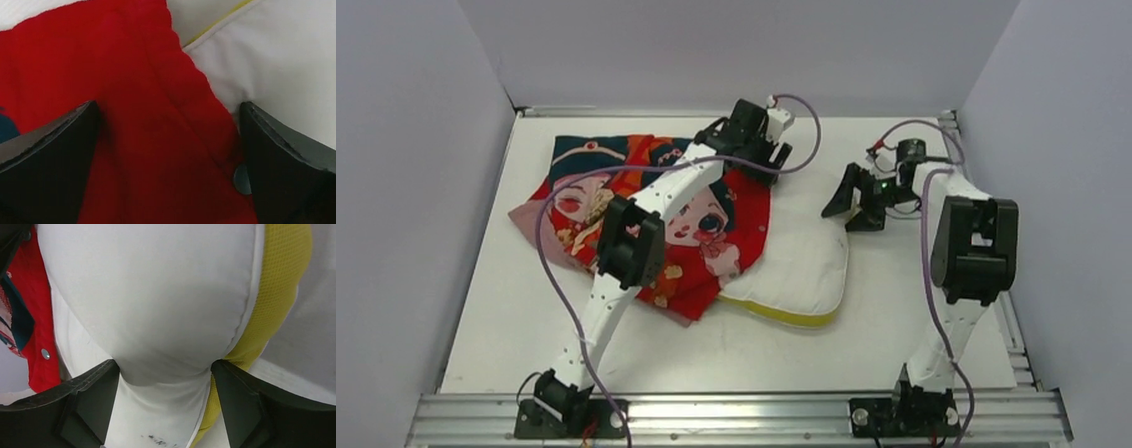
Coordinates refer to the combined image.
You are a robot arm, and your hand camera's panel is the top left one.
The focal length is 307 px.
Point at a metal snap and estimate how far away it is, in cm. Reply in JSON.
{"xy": [241, 178], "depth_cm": 14.8}
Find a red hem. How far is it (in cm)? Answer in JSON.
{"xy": [127, 85], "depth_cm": 15.7}
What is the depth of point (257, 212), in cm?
11.6
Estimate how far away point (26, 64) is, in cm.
15.9
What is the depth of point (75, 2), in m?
0.167
